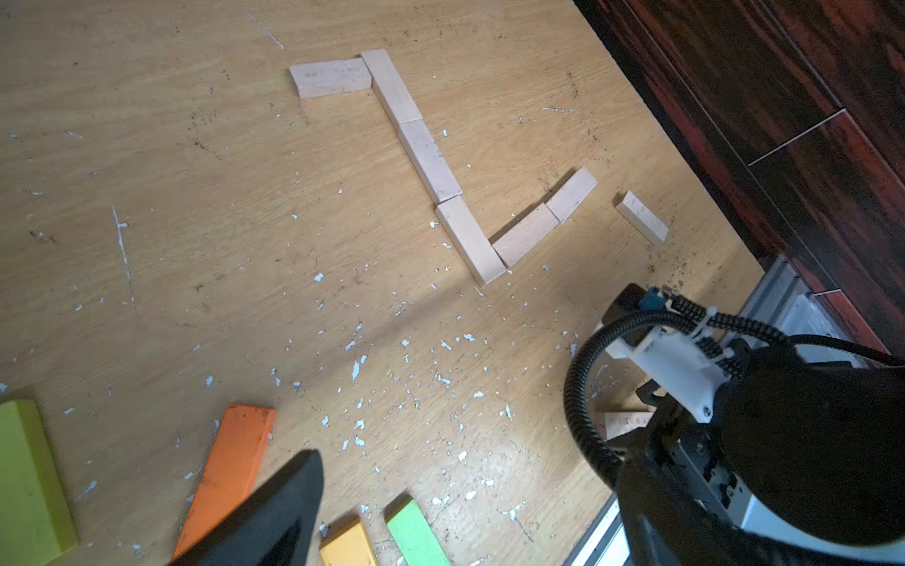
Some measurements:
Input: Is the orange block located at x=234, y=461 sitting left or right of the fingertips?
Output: Left.
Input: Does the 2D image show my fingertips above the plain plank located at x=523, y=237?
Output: No.
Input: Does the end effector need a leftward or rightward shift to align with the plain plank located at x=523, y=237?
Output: Right.
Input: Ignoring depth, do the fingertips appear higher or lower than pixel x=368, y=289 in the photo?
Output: Lower.
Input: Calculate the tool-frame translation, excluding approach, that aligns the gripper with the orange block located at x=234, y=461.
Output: Left: 15.4 centimeters / down: 10.6 centimeters.
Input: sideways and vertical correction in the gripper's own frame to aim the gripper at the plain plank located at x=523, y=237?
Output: Right: 6.6 centimeters / down: 2.4 centimeters.
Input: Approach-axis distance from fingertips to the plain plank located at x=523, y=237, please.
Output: 26.9 centimeters.
